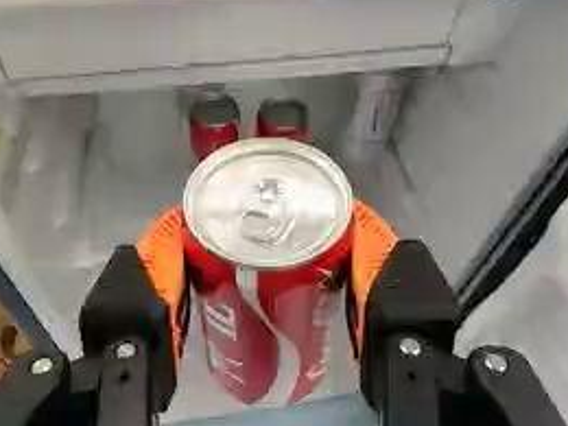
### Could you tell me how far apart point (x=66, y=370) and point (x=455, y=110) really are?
448 mm.

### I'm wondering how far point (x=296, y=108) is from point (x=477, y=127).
183 mm.

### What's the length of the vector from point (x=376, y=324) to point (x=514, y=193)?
343 mm.

